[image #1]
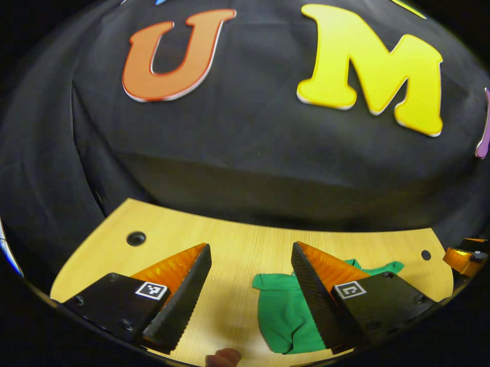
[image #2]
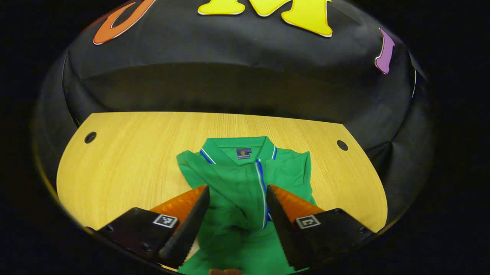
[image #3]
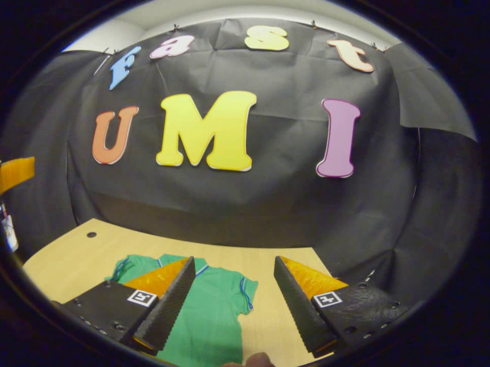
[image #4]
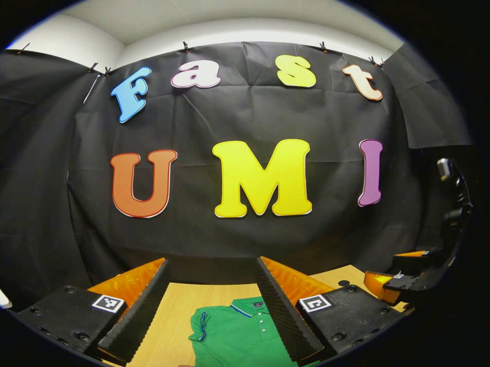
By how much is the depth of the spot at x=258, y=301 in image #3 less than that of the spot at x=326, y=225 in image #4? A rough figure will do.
218 mm
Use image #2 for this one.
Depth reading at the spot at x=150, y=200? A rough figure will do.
Approx. 154 mm
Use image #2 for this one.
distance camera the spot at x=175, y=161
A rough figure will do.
Approx. 234 mm
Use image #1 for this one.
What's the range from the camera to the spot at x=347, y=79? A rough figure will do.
Approx. 236 mm
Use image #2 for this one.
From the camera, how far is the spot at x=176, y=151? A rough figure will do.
Approx. 252 mm
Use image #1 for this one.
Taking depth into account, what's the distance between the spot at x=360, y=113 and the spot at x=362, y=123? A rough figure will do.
Approx. 25 mm
